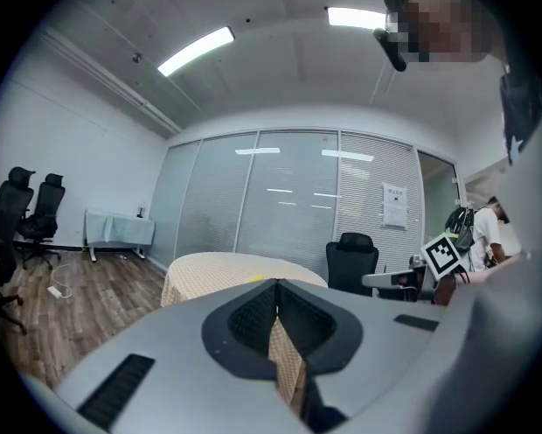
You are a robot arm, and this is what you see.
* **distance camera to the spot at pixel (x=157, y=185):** 7.0 feet
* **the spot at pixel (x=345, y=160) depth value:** 4.4 feet
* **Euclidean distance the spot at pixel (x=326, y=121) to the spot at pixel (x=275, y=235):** 5.4 feet
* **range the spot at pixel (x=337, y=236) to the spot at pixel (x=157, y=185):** 10.5 feet
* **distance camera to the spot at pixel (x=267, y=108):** 5.6 feet
